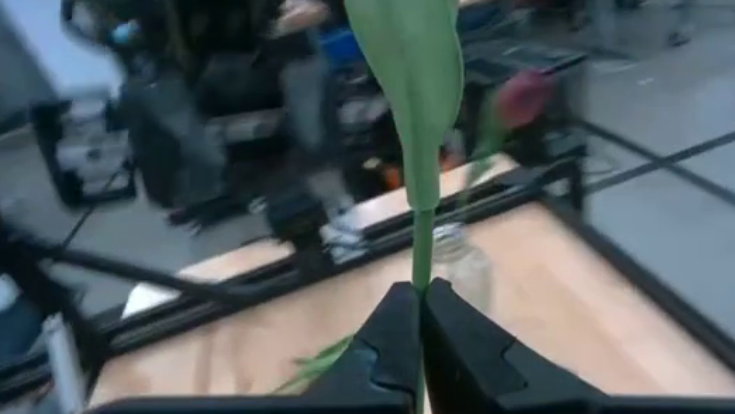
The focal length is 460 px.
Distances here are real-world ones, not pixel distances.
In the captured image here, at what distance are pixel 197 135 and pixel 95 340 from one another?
64.8 centimetres

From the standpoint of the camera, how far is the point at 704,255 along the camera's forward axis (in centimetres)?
159.6

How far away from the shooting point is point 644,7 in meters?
4.109

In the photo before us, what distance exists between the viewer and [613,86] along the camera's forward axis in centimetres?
296.3

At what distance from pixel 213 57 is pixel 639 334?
48.4 centimetres

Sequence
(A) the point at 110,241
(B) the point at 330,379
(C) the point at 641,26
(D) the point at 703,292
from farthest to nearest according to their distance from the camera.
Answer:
(C) the point at 641,26 > (A) the point at 110,241 > (D) the point at 703,292 > (B) the point at 330,379

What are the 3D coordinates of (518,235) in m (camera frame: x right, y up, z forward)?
(0.224, -0.043, 0.664)

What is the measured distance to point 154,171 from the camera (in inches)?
8.42

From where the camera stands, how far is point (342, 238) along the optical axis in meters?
0.735

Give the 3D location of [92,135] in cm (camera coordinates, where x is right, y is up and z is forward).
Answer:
(-13.3, 3.4, 22.2)

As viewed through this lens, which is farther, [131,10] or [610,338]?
[610,338]

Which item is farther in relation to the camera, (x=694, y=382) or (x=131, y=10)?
(x=694, y=382)

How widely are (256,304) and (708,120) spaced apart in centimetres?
260.8

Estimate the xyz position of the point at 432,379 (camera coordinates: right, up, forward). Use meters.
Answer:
(0.013, -0.034, 0.088)

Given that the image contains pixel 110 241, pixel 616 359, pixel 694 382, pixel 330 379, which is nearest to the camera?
pixel 330 379

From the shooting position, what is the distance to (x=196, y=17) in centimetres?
23.5

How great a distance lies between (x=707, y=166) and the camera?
2.014 meters

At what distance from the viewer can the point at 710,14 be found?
351.6cm

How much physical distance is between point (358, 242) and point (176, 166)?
526 millimetres

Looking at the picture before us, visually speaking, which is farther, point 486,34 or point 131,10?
point 486,34

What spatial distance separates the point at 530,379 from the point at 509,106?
30.6 centimetres

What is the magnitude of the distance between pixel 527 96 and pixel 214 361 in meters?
0.536

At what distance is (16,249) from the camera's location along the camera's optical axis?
0.593 meters
